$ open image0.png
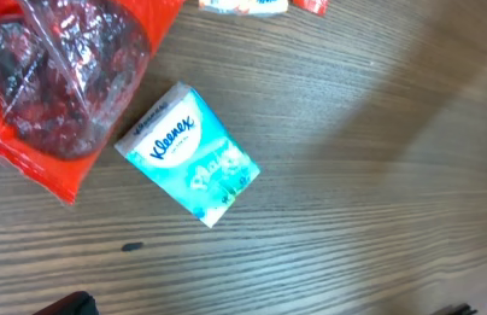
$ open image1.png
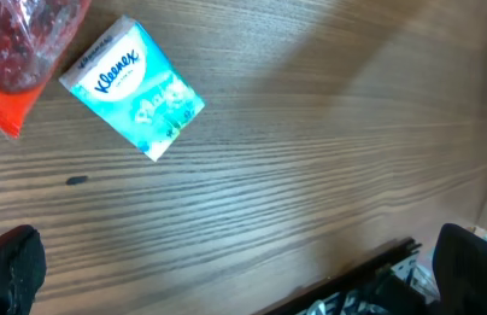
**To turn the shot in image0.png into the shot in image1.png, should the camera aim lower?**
yes

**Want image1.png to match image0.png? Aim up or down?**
up

